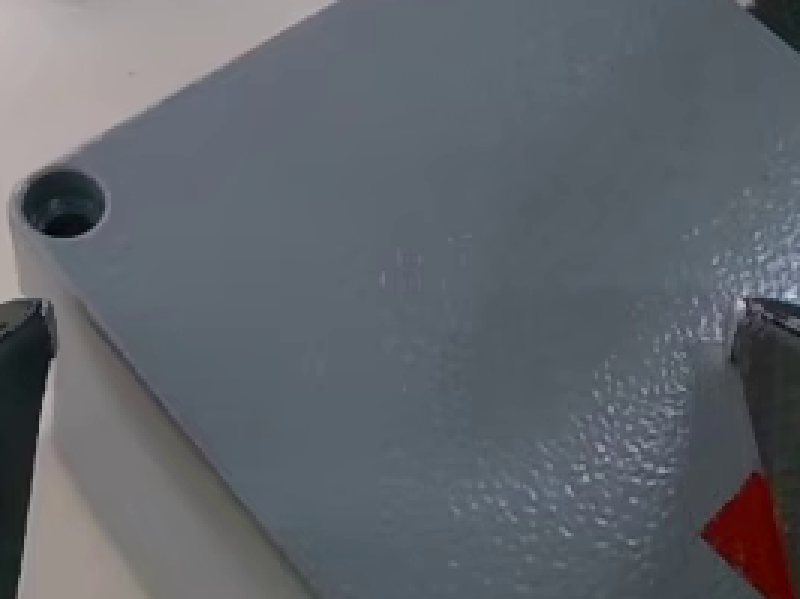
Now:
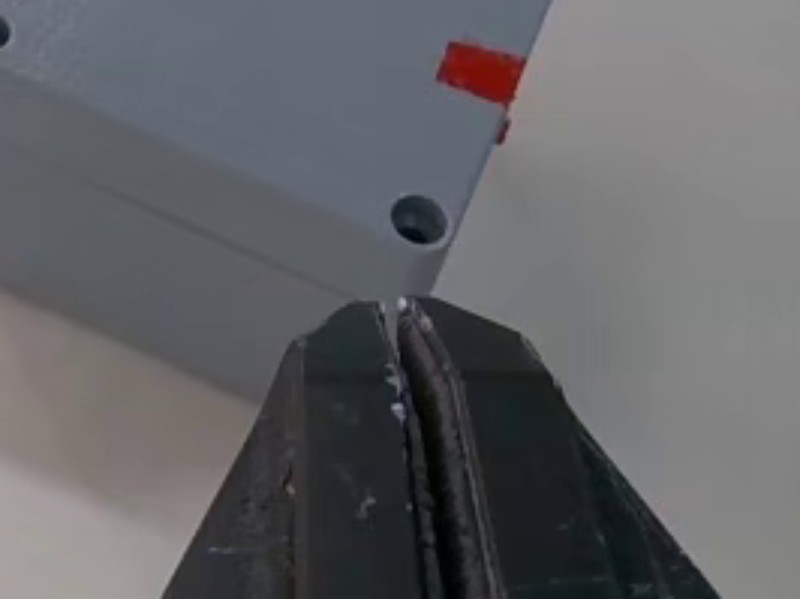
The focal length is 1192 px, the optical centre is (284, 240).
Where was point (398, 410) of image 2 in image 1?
on the gripper
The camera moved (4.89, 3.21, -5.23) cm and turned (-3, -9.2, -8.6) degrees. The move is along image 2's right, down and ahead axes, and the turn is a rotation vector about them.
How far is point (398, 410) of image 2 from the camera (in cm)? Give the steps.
Match in image 1: it moves with the camera, so can't triangulate
Estimated depth ≈ 7.7 cm
